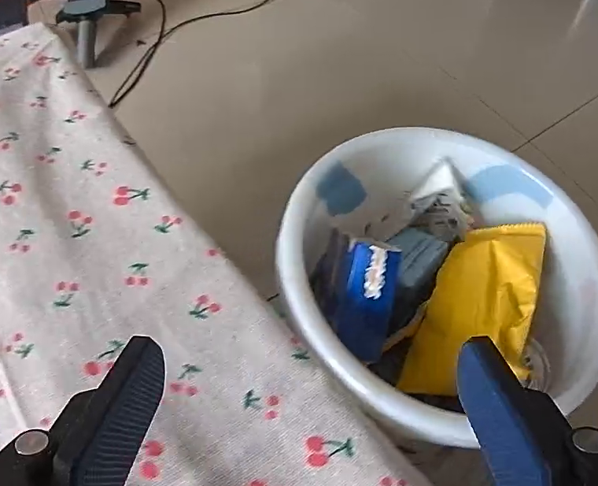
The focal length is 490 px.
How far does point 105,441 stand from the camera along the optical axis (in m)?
0.08

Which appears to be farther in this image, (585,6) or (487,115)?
(585,6)

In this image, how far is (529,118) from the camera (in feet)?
2.70

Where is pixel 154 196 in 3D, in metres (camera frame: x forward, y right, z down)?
(0.233, -0.072, -0.023)

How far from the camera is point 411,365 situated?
25.5 cm

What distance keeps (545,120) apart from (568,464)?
2.999 ft

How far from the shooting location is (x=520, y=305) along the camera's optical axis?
24.6 centimetres

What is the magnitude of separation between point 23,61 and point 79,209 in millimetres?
156

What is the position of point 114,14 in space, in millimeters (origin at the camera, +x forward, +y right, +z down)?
(889, -396, -477)

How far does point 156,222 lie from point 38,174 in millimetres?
77

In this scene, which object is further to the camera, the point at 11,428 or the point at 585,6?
the point at 585,6

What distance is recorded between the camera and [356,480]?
164 mm

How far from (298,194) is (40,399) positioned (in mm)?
157

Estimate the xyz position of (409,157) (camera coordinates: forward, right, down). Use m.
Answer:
(0.294, 0.069, -0.054)

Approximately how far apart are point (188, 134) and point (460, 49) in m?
0.61

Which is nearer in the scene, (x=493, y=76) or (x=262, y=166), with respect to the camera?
(x=262, y=166)

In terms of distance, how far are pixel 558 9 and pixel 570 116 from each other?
562 mm

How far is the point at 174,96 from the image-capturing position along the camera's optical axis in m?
0.76

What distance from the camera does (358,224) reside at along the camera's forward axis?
0.32 m

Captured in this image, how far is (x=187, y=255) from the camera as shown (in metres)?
0.21

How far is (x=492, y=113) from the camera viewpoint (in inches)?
32.04

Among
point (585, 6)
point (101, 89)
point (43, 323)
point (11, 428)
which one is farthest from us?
point (585, 6)

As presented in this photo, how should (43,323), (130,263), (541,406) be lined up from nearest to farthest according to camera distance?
(541,406) < (43,323) < (130,263)
